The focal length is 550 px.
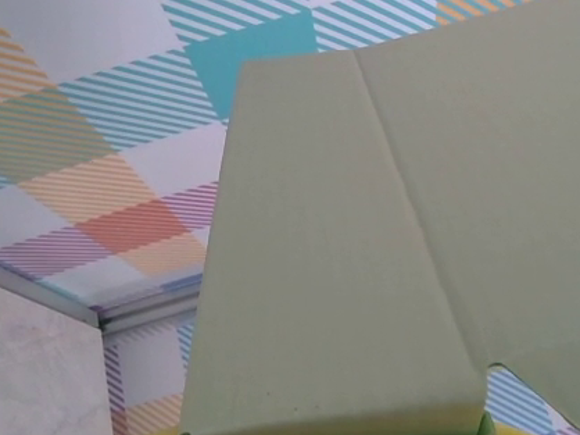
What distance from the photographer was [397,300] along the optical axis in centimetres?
7.9

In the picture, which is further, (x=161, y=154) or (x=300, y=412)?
(x=161, y=154)

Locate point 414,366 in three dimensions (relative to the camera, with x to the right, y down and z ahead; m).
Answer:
(0.016, 0.020, 0.070)

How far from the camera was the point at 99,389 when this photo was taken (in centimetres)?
65.2

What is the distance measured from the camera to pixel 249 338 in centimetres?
7.6

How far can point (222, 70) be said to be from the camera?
1.314ft

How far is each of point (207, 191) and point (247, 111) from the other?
420 millimetres

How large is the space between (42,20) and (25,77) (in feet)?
0.162

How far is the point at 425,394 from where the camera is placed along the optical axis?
0.218 ft

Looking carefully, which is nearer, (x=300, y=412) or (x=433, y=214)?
(x=300, y=412)

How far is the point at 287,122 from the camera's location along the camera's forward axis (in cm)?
12.6

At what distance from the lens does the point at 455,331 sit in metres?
0.073

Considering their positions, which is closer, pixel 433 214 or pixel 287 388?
pixel 287 388

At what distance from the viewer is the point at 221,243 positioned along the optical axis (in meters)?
0.092

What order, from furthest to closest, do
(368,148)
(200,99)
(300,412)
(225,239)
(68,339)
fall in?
(68,339), (200,99), (368,148), (225,239), (300,412)

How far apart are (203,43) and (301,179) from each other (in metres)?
0.295

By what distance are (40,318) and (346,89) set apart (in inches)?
20.98

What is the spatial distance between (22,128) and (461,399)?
40.6 centimetres

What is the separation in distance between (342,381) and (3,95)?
37.2cm

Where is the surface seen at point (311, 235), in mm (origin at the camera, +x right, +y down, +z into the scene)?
(4, 3, 92)

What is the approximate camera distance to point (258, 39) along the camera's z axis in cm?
38.3

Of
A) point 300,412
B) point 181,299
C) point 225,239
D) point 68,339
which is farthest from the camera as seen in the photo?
point 181,299

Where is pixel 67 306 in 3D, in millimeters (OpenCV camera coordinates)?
(-267, 108, 667)
